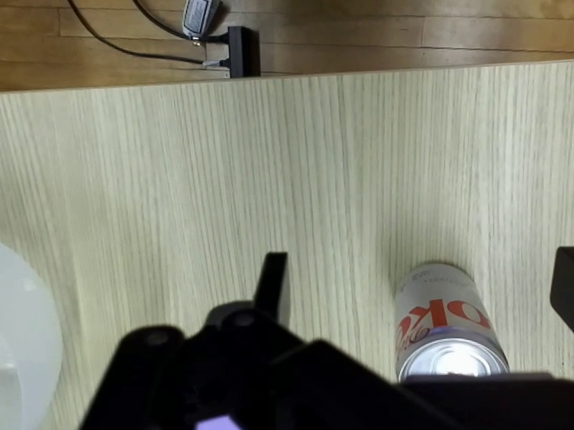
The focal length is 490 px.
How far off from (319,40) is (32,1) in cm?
65.6

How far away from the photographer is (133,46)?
112.6 cm

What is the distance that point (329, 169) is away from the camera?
326 mm

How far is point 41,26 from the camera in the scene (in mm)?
1161

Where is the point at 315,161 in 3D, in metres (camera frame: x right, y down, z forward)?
(0.020, -0.036, 0.327)

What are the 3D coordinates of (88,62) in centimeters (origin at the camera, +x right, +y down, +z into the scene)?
(-44.7, -34.8, 115.7)

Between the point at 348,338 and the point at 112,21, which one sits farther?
the point at 112,21

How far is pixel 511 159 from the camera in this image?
29.9cm

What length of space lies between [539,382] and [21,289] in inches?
13.04

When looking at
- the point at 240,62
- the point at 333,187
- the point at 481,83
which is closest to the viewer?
the point at 481,83

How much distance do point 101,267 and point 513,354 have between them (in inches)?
12.11

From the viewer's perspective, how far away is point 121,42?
1.13 metres

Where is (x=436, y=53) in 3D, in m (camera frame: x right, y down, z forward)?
(0.304, -0.330, 0.977)

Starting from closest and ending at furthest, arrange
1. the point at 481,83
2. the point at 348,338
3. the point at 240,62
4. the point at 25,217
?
the point at 481,83 → the point at 348,338 → the point at 25,217 → the point at 240,62

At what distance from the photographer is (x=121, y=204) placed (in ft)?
1.20

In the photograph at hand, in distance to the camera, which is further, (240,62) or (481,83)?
(240,62)

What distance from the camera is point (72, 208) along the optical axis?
1.230 feet

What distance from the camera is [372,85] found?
30.6 centimetres

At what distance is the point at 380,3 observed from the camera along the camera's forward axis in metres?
0.98

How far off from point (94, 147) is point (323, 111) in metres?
0.17

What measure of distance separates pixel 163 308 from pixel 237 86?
6.92 inches

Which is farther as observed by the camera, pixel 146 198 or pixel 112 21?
pixel 112 21

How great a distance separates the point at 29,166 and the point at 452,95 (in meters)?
0.30
